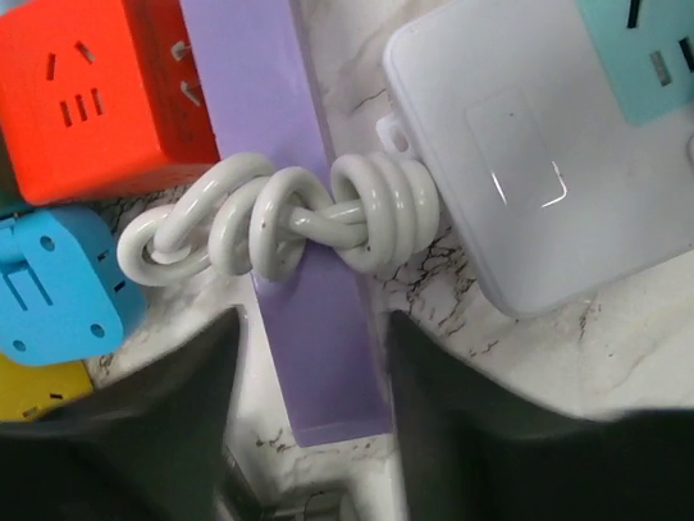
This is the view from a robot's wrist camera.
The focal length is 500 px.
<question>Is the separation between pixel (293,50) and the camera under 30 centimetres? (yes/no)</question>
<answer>yes</answer>
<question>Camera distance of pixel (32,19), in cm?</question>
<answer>The depth is 14.8 centimetres.</answer>
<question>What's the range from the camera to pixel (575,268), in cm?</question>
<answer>That's 11.7 centimetres.</answer>
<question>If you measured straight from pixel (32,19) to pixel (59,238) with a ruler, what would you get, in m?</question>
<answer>Approximately 0.068 metres.</answer>
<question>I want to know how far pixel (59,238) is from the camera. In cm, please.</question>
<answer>The depth is 16.8 centimetres.</answer>
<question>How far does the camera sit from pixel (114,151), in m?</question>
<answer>Estimated at 0.148 metres.</answer>
